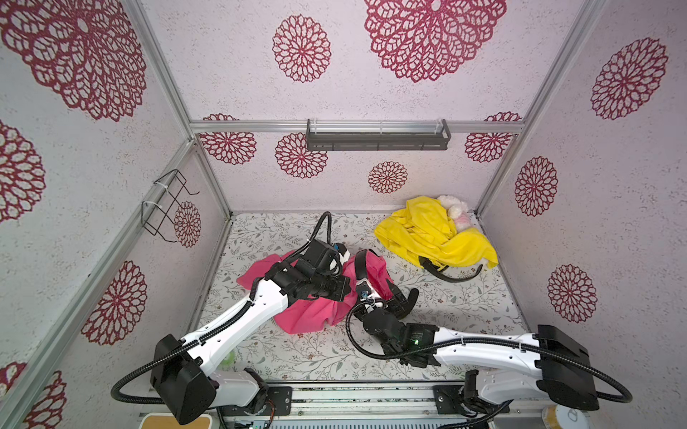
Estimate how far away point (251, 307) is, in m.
0.473
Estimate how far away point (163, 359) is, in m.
0.390
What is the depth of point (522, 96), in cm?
88.5
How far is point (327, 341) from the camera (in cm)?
86.3
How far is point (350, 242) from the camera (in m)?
1.125
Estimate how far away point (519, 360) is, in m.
0.447
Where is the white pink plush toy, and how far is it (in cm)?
(456, 209), 102.6 cm
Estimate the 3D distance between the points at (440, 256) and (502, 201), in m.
0.414
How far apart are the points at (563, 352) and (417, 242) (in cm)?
58.9
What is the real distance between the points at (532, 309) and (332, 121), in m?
0.972
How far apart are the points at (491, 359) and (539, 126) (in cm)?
85.1
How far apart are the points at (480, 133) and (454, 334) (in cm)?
79.3
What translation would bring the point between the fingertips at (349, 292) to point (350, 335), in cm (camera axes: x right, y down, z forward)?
-0.2, 7.4, -13.6
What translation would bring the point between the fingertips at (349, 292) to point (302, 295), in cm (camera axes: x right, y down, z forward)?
-10.4, -3.4, -20.4
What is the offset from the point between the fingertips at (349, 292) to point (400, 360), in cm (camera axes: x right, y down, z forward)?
10.3, 10.7, -19.1
